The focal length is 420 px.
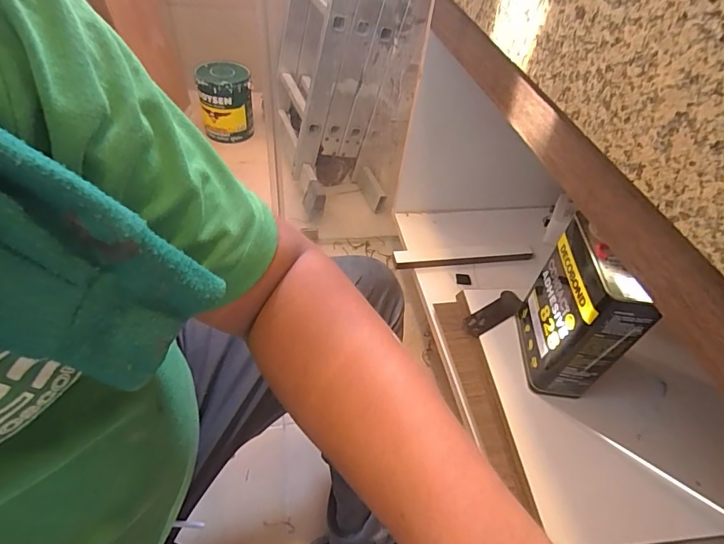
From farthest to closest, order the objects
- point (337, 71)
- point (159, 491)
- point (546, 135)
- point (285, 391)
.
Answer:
point (337, 71) > point (546, 135) > point (159, 491) > point (285, 391)

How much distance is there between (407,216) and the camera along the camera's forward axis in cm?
103.3

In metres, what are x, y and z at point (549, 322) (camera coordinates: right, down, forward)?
(0.284, 0.076, 0.640)

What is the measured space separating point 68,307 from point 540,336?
25.14 inches

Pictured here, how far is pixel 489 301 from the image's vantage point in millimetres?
805

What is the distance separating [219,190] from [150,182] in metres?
0.045

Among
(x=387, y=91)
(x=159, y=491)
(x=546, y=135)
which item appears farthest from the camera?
(x=387, y=91)

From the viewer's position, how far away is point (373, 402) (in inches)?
9.23

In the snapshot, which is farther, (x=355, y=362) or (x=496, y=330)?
(x=496, y=330)

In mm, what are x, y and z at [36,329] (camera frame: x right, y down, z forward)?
(-124, 22, 162)

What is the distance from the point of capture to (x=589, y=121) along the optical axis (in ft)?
1.117

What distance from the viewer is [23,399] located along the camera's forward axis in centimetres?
20.6

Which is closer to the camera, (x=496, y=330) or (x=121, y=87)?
(x=121, y=87)

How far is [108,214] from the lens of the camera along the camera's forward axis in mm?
172

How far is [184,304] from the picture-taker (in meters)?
0.209

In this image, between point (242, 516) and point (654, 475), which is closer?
point (654, 475)

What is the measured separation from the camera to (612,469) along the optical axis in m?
0.623

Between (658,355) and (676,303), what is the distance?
541mm

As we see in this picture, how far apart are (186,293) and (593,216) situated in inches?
14.01

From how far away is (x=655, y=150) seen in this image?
28.3 centimetres

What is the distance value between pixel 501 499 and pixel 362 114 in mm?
1156

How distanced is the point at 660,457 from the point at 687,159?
0.569 metres

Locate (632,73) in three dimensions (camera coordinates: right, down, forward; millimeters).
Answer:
(190, -139, 297)
